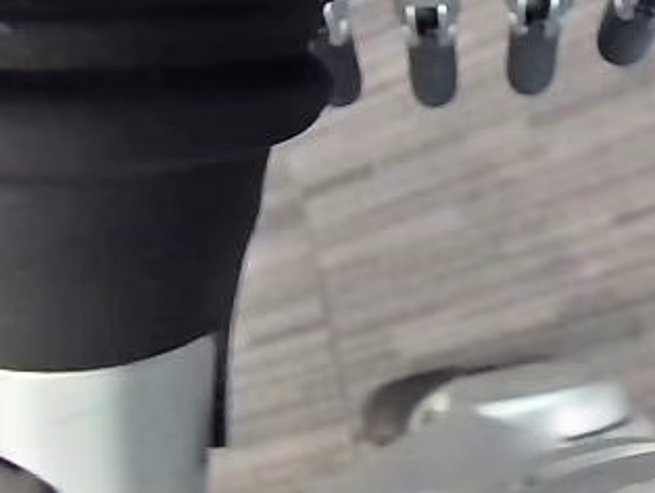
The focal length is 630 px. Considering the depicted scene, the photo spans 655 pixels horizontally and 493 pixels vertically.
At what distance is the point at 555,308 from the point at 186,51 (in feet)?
1.89

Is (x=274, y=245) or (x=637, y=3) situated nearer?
(x=637, y=3)

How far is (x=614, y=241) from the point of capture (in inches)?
21.83

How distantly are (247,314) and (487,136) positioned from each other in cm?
33.4

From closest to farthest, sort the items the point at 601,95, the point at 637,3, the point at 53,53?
1. the point at 53,53
2. the point at 637,3
3. the point at 601,95

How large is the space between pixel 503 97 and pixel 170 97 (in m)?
0.61

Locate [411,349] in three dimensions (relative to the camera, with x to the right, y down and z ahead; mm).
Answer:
(86, 104, 637)

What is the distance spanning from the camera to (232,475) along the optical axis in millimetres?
725

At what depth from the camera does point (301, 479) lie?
685mm

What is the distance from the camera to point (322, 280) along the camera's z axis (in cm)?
69.5

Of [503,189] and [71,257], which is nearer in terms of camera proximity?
[71,257]

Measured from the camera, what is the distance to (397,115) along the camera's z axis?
670 mm

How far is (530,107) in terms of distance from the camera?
600mm

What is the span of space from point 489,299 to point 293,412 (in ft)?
0.81

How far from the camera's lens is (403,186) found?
0.66 meters

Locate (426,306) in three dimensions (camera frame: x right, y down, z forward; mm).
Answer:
(101, 60, 637)

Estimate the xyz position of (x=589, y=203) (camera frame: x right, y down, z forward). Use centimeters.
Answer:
(24.6, -4.0, 56.6)

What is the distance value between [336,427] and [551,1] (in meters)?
0.57

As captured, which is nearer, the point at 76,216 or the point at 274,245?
the point at 76,216

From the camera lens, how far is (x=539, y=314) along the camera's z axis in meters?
0.58

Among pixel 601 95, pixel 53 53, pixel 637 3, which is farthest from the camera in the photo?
pixel 601 95

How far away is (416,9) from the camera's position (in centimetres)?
15.3

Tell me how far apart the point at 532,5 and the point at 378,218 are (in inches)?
20.40
